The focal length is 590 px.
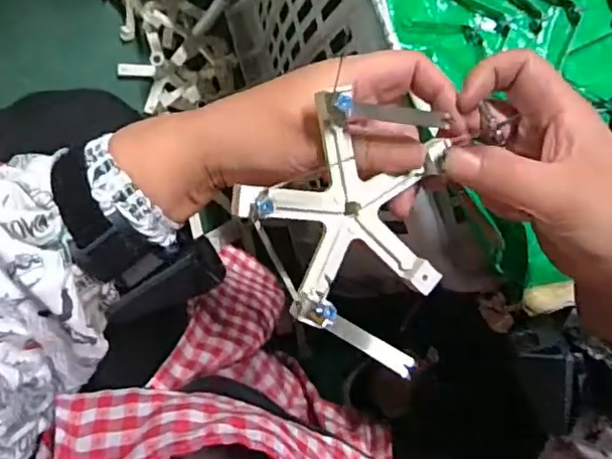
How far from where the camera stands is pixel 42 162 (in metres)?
0.319

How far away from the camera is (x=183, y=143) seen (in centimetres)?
29.9

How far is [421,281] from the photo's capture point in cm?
29.6

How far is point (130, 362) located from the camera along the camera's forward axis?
416 millimetres

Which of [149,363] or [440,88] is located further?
[149,363]

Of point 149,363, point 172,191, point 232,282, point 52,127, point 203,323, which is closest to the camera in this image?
point 172,191

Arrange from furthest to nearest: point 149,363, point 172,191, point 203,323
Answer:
1. point 203,323
2. point 149,363
3. point 172,191

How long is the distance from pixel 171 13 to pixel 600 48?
1.675 ft

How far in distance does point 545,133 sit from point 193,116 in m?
0.170

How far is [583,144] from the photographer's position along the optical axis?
0.277 metres

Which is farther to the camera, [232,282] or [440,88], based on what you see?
[232,282]

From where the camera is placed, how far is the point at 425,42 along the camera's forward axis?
1.323 ft

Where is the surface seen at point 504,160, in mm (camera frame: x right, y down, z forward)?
(89, -31, 268)

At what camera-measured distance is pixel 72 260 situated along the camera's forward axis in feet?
0.988

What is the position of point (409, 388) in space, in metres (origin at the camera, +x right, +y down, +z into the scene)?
(0.113, 0.174, 0.656)

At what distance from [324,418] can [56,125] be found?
33.6 centimetres

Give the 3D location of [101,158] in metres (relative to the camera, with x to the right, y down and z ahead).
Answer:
(-0.105, -0.037, 0.303)

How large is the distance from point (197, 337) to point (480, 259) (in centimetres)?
23.4

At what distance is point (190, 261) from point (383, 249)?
113mm

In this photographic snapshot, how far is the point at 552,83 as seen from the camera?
0.926 feet

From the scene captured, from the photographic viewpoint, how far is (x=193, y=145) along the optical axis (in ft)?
0.982

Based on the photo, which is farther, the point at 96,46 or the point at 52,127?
the point at 96,46

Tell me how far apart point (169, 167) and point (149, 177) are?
0.012 meters
